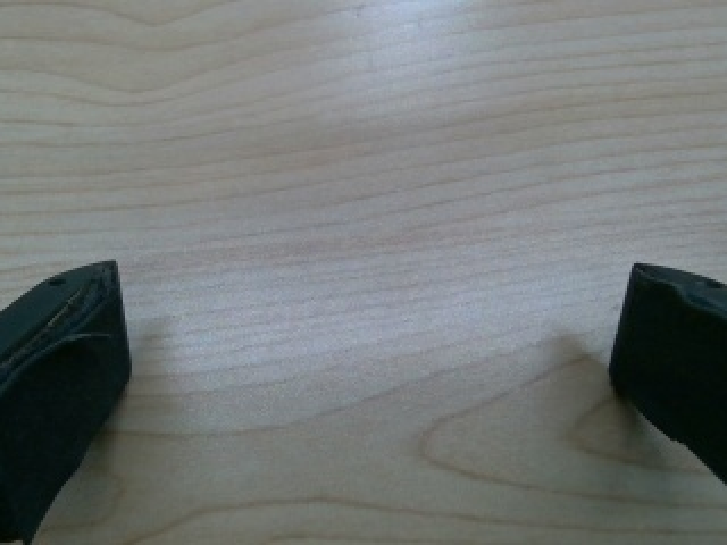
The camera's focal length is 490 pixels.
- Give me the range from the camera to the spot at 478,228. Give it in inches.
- Around 4.3 in
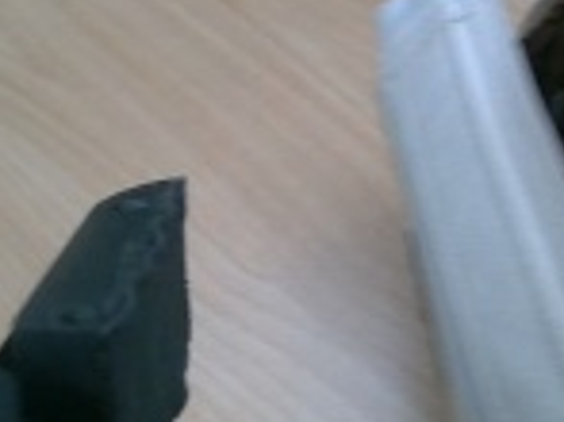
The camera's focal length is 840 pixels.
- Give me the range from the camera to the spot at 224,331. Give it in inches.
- Around 10.9 in
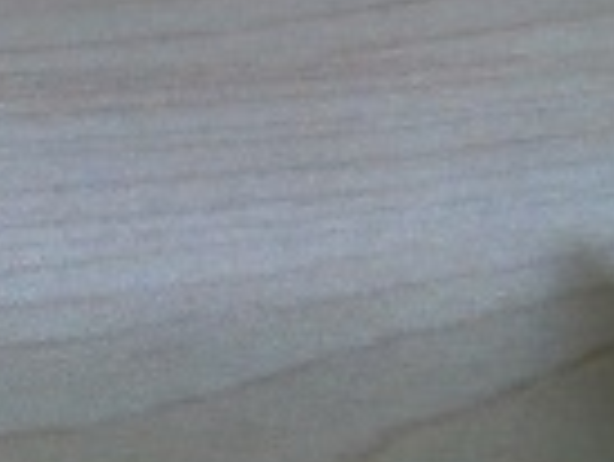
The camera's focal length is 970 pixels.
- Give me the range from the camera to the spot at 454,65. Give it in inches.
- Around 4.3 in
